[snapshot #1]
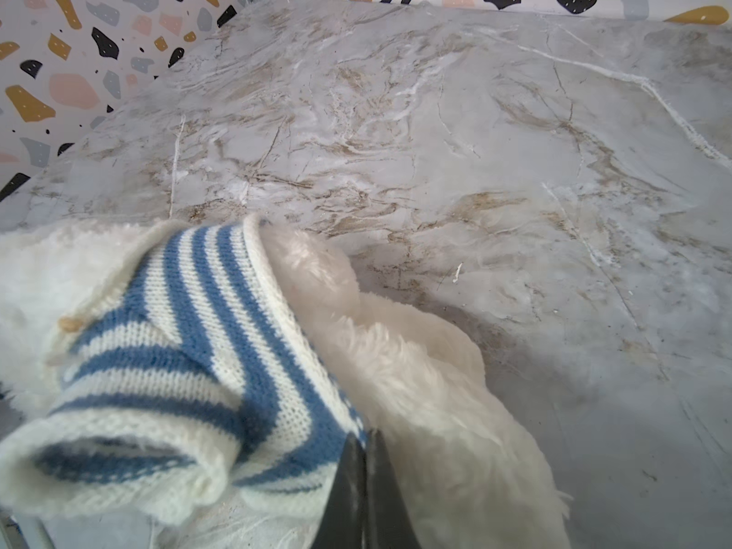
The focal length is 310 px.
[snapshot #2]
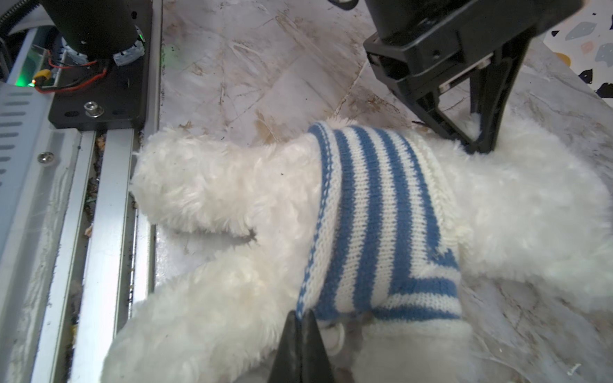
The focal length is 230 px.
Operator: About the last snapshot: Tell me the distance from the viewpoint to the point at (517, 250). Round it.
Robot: 0.14 m
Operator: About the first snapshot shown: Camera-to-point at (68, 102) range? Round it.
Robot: 0.51 m
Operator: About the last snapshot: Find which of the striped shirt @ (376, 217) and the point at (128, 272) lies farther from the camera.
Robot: The point at (128, 272)
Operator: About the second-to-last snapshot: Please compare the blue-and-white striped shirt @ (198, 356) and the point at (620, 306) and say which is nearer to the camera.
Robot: The blue-and-white striped shirt @ (198, 356)
